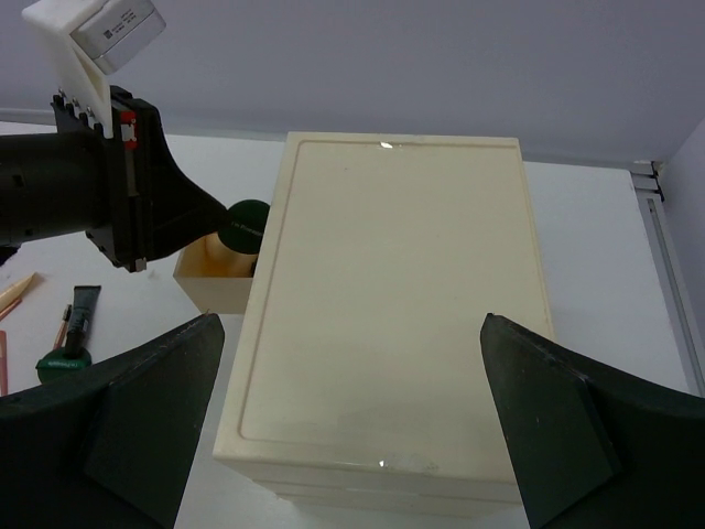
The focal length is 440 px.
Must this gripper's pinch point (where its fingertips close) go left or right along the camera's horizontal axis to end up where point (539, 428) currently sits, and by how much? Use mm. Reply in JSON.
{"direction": "right", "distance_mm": 45}

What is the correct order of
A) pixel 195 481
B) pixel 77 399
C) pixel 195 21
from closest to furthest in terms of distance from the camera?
1. pixel 77 399
2. pixel 195 481
3. pixel 195 21

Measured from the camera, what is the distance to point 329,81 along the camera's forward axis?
1.967 ft

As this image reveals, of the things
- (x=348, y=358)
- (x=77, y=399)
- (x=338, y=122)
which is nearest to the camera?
(x=77, y=399)

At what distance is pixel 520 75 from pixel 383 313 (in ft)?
1.48

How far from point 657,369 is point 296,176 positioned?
1.412ft

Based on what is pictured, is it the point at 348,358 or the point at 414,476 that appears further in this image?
the point at 348,358

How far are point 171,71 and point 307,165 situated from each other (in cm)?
44.5

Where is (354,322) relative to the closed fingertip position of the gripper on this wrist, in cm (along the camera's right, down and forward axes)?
(0.3, 1.2, 9.2)

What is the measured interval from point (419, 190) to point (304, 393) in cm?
15.2

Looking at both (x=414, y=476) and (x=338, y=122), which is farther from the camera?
(x=338, y=122)

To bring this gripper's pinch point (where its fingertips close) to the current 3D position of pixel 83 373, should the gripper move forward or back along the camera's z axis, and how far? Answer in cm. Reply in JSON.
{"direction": "back", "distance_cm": 5.6}

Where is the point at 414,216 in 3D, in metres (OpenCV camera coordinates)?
(0.042, -0.030, 0.279)

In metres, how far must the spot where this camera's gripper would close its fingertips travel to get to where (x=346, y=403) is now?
0.09

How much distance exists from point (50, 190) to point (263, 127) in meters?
0.50

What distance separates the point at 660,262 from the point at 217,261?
1.744ft

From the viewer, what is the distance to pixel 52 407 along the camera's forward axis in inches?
2.71

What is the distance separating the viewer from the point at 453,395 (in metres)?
0.22

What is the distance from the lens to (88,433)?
0.249ft

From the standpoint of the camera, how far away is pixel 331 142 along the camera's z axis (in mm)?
318

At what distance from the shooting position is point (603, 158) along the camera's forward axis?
63.2 cm

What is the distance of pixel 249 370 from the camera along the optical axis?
0.23 metres

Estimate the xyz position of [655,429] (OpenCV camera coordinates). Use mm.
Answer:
(44, 24, 62)

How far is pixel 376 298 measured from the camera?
24.9cm

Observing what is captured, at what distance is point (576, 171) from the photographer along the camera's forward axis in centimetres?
61.0

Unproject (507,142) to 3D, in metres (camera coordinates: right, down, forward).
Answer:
(0.114, -0.086, 0.311)

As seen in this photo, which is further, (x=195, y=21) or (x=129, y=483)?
(x=195, y=21)
